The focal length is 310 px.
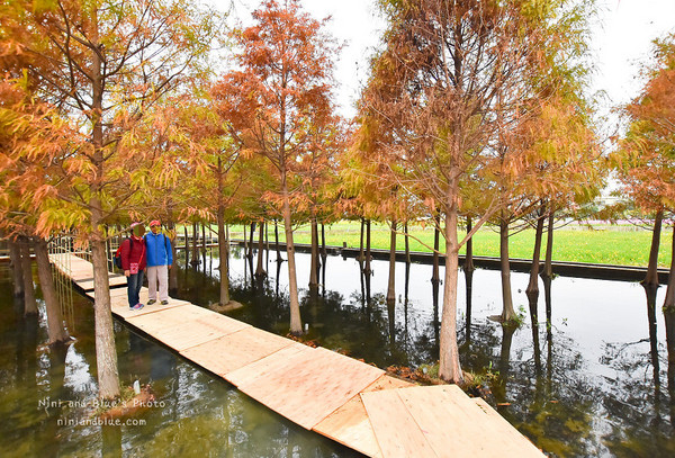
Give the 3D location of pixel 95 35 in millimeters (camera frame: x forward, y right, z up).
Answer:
(4672, -3616, 2886)

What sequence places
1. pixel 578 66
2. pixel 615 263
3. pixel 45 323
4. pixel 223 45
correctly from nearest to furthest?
pixel 223 45
pixel 578 66
pixel 45 323
pixel 615 263

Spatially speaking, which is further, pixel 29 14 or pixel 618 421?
pixel 618 421

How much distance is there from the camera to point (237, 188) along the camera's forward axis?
11.3m

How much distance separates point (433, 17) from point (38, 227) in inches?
257

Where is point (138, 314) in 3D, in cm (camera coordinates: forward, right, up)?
(885, -561, -242)

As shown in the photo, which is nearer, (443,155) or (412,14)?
(412,14)

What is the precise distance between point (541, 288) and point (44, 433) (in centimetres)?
1700

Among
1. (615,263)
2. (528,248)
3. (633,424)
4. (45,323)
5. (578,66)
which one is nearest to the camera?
(633,424)

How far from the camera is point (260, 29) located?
8.16 meters

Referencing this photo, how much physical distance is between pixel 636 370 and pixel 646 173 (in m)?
5.31

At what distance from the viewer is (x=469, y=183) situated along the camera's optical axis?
922cm

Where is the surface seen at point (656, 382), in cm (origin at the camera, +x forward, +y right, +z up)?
(633, 645, -309)

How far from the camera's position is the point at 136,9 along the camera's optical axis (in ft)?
16.7

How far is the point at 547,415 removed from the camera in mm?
5234

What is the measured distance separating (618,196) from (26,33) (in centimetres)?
1877

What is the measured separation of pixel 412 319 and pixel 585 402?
208 inches

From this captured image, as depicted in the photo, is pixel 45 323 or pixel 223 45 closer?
pixel 223 45

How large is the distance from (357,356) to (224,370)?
3.25 metres

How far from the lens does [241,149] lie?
358 inches

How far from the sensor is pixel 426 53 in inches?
227

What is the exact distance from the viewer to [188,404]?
5312 millimetres

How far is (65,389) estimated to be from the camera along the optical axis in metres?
5.80
